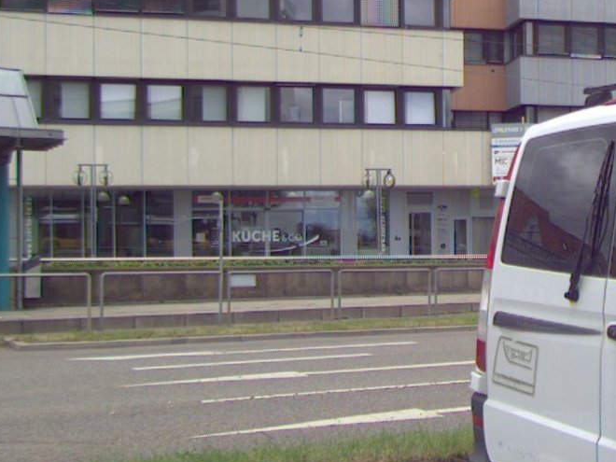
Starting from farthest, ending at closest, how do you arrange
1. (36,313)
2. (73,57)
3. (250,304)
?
(73,57) → (250,304) → (36,313)

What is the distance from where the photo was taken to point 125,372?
33.2 ft

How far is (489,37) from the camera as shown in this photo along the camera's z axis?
4374 cm

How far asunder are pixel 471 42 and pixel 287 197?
11.7m

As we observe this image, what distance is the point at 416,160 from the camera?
36.1 metres

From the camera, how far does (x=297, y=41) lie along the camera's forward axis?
35.6m

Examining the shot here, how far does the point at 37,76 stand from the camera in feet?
116

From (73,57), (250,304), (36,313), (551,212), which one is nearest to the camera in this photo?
(551,212)

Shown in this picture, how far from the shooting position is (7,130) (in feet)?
60.6

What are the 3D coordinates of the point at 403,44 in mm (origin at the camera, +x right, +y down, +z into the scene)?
(3766, -7041, 35956)

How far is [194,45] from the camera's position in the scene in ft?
116

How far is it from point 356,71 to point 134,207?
14.7m

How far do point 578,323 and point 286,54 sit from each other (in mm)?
33666

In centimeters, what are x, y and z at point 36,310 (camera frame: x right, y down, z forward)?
(-496, 141, 1834)

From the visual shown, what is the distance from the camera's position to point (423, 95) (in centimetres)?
3679

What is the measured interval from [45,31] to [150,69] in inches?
148

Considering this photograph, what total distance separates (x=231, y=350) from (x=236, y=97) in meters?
24.7

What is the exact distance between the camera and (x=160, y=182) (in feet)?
123

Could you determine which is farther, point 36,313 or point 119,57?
point 119,57

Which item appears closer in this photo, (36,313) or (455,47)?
(36,313)

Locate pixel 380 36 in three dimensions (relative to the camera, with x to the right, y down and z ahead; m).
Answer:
(2.84, -7.28, 35.87)

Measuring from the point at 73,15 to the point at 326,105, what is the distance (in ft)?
32.9

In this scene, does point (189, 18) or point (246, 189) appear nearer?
point (189, 18)
